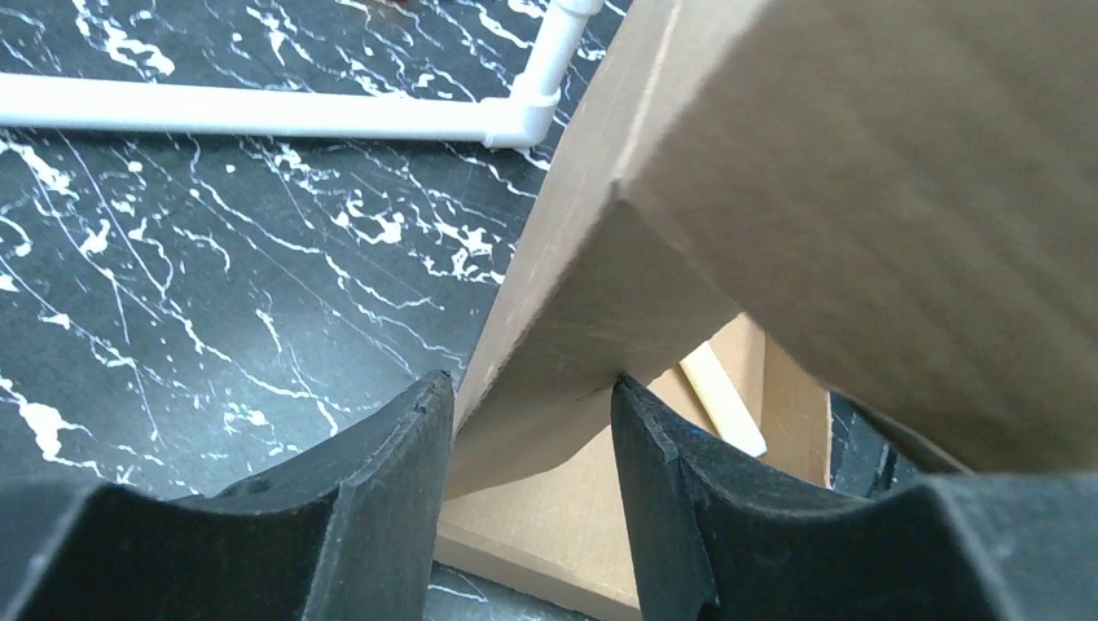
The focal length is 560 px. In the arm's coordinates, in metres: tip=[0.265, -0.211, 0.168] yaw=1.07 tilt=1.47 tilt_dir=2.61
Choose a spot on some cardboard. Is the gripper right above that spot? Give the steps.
Cardboard: pixel (531, 533)
Spot straight below the gripper: (530, 382)
Error right in the image ≈ 0.043 m
Error up in the image ≈ -0.005 m
Image right, in the arm's axes = (cos(yaw), sin(yaw)) = (cos(1.07), sin(1.07)) = (0.480, 0.877)
Image up, in the arm's axes = (-sin(yaw), cos(yaw)) = (-0.877, 0.480)
Move = error right × image right + error up × image up = 0.043 × (0.480, 0.877) + (-0.005) × (-0.877, 0.480) = (0.025, 0.035) m
Target = tip + move = (0.265, -0.211) + (0.025, 0.035) = (0.290, -0.176) m
Length of the move = √(0.025² + 0.035²) = 0.043 m
Lined up (within 0.02 m)? 0.043 ≥ 0.02, so no
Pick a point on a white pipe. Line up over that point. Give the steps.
White pipe: pixel (43, 102)
Spot straight below the gripper: (530, 382)
Error right in the image ≈ -0.239 m
Error up in the image ≈ 0.192 m
Image right, in the arm's axes = (cos(yaw), sin(yaw)) = (cos(1.07), sin(1.07)) = (0.480, 0.877)
Image up, in the arm's axes = (-sin(yaw), cos(yaw)) = (-0.877, 0.480)
Move = error right × image right + error up × image up = -0.239 × (0.480, 0.877) + 0.192 × (-0.877, 0.480) = (-0.283, -0.117) m
Target = tip + move = (0.265, -0.211) + (-0.283, -0.117) = (-0.018, -0.328) m
Length of the move = √((-0.283)² + (-0.117)²) = 0.306 m
Lined up already (within 0.02 m)? 0.306 ≥ 0.02, so no
